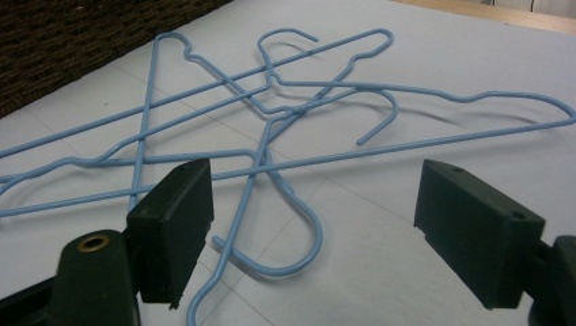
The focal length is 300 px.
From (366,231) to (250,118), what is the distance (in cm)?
13.3

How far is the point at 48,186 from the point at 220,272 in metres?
0.15

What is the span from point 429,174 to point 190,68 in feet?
0.92

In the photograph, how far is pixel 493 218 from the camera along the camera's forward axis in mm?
69

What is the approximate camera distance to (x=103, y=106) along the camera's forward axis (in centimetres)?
27.4

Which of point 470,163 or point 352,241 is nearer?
point 352,241

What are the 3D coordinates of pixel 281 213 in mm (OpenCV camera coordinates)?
(-3, 32, 186)

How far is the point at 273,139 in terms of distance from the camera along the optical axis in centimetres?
23.1

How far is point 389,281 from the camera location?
154 millimetres

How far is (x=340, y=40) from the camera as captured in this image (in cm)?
32.8

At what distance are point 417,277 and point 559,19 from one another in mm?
415

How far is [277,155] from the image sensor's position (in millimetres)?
220

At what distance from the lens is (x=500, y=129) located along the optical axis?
0.22 metres

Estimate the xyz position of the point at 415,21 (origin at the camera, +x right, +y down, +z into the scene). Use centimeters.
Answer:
(15.1, -16.7, 34.7)

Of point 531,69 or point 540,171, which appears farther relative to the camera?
point 531,69

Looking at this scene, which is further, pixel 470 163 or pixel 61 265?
pixel 470 163

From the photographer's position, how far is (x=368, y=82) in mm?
273
